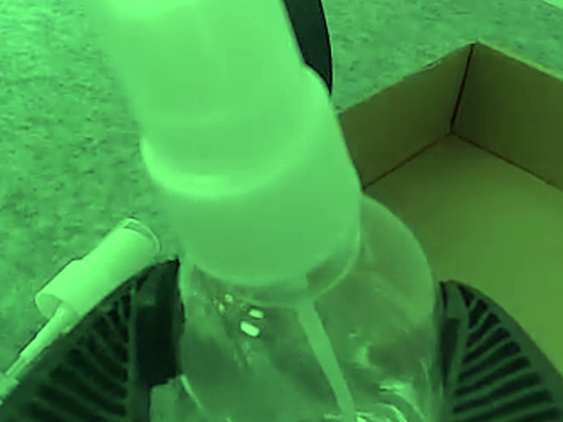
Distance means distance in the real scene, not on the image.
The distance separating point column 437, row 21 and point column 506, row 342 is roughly 372 mm.
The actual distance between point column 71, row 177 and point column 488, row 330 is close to 244 mm.
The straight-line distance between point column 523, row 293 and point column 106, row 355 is 213 mm.
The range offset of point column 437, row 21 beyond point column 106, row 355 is 341 mm.
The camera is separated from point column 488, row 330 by 111 mm.
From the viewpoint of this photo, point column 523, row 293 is 287 mm away.
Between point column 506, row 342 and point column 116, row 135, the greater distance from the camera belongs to point column 116, row 135.
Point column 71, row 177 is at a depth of 323 mm.
